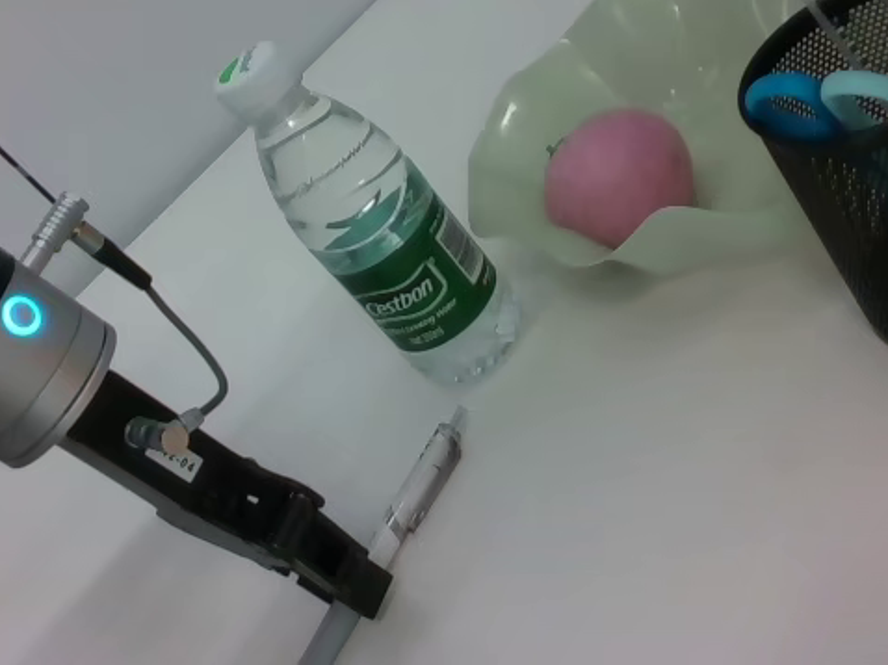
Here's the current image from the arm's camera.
If you measured the upright bottle with a tape, what would you get along its longest side in metres? Roughly is fine.
Answer: 0.18 m
The upright bottle — how wide is it in reality in metres? Roughly is fine.
Answer: 0.06 m
depth from camera for the upright bottle
Answer in metres. Roughly is fine.
Answer: 0.47 m
If you stretched a string from the pen at [422, 489] straight to the peach at [615, 173], how long would it be in metres? Roughly is fine.
Answer: 0.16 m
